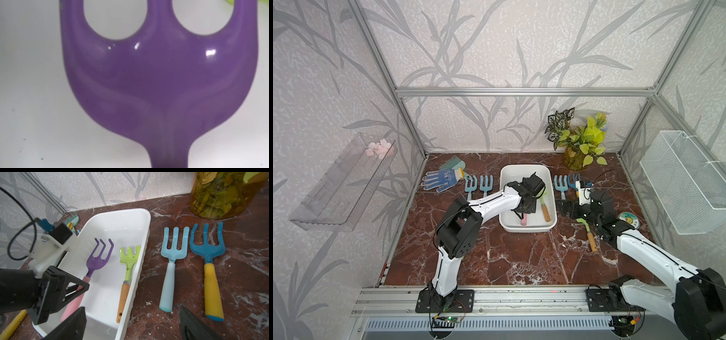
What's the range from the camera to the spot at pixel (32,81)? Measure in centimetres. 14.5 cm
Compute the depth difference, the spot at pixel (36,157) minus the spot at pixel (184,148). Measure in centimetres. 7.2 cm
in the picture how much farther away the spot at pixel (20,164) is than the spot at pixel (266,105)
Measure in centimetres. 2.1 cm
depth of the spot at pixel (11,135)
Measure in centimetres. 14.6 cm
